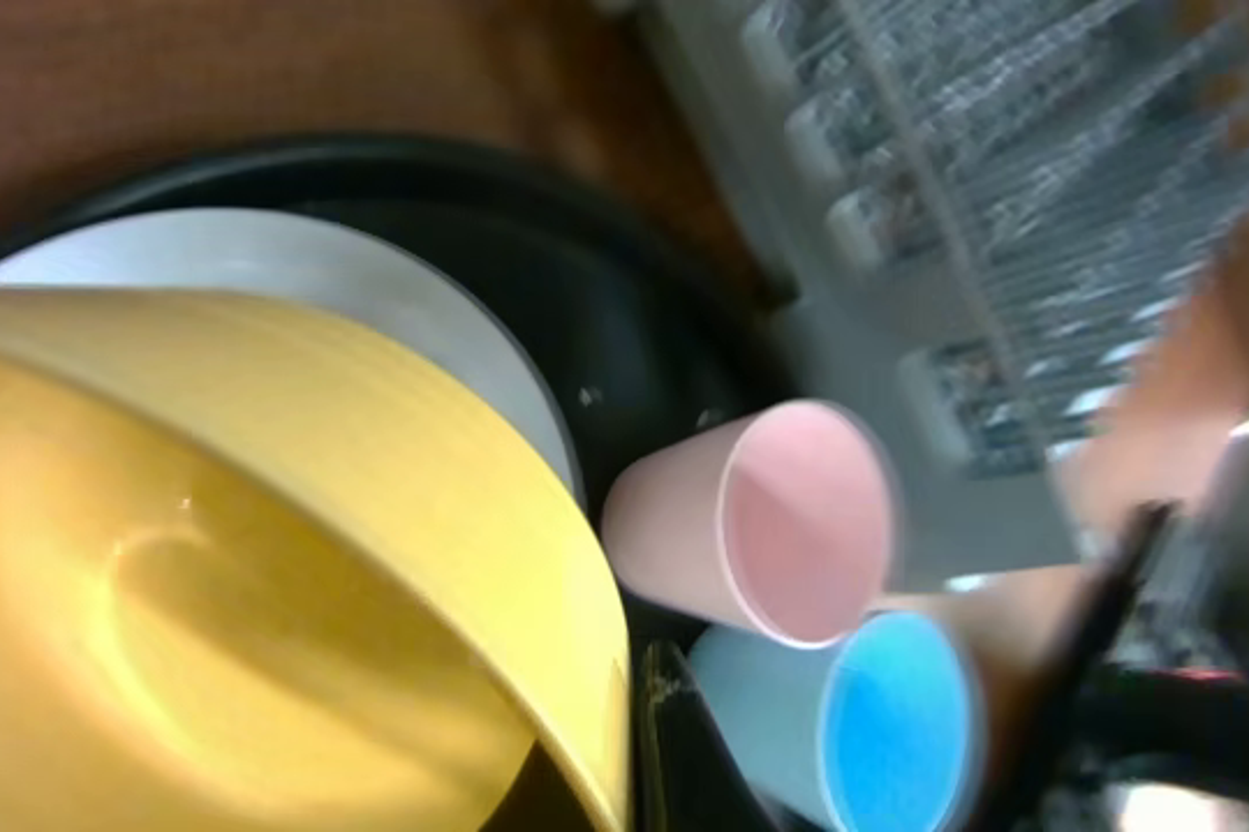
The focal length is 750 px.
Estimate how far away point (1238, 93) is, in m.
0.573
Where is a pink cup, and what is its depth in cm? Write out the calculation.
Pixel: (787, 521)
Edge pixels: (625, 469), (893, 550)
Apparent size = √((893 − 625)² + (550 − 469)²) = 280 px
Actual size ≈ 9.9 cm
Distance = focal length × actual size ÷ apparent size = 750 × 9.9 ÷ 280 = 26.5 cm
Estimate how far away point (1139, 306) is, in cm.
45.6
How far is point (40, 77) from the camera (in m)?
0.212
